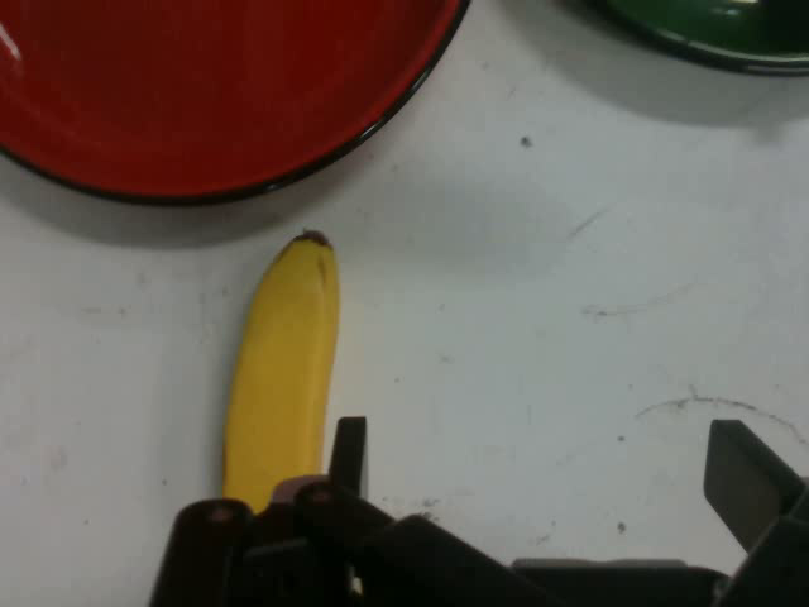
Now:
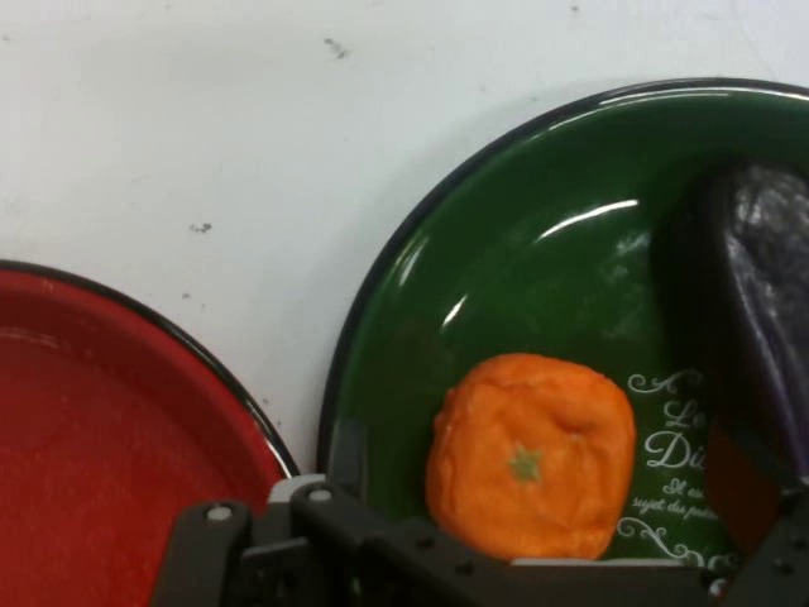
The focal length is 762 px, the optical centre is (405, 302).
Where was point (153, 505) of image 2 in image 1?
out of view
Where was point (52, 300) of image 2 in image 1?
out of view
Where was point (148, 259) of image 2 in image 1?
out of view
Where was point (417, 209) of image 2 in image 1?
out of view
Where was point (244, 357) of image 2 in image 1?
out of view
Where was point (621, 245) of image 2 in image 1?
out of view
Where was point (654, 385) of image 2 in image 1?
out of view
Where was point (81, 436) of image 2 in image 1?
out of view
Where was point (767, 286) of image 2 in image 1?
out of view
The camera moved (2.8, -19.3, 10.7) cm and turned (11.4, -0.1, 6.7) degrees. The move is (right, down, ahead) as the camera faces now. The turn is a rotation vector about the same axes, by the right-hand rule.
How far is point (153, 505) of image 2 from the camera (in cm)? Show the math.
In image 1: out of view, so can't triangulate
Estimated depth ≈ 24.4 cm
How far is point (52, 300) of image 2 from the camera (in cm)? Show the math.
In image 1: out of view, so can't triangulate
Estimated depth ≈ 23.2 cm
